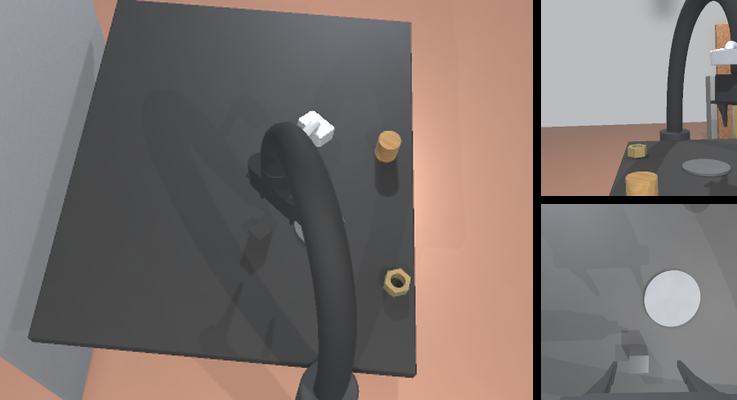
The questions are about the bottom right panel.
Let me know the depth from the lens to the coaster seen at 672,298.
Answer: The image puts the coaster seen at 672,298 at a depth of 7.3 in.
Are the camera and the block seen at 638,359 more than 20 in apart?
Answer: no
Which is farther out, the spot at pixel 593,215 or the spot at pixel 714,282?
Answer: Of the spot at pixel 593,215 and the spot at pixel 714,282, the one farther from the camera is the spot at pixel 714,282.
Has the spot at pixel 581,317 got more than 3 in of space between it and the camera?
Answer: yes
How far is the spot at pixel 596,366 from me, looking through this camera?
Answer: Looking through the camera, the spot at pixel 596,366 is about 7.9 in away.
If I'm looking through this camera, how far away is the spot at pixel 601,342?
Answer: In camera coordinates, the spot at pixel 601,342 has a depth of 7.7 in.
